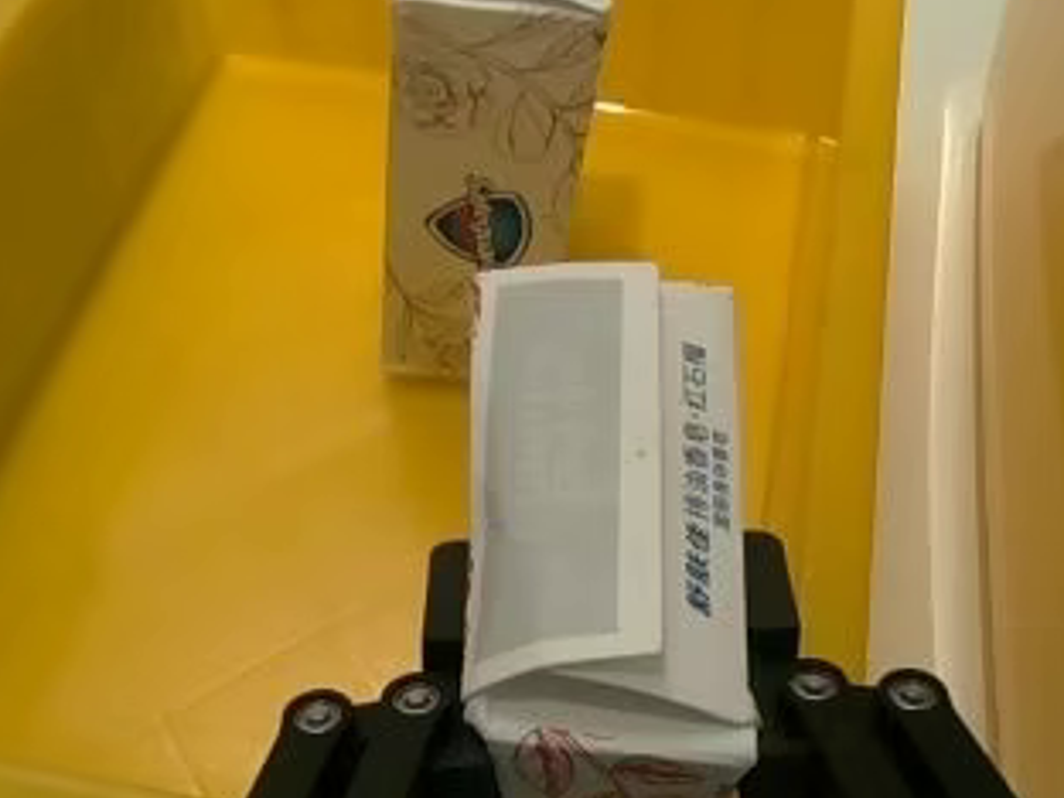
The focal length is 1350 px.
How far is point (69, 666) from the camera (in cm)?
24.0
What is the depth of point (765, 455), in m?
0.269
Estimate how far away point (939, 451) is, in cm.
28.3
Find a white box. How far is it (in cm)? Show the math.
Position in the image: (612, 711)
Opposite edges: (475, 555), (741, 555)
Span in the image = 741 - 475 = 266 px
Actual span ≈ 3.1 cm
Distance = focal length * actual span / span in the image = 1350 * 3.1 / 266 = 15.7 cm
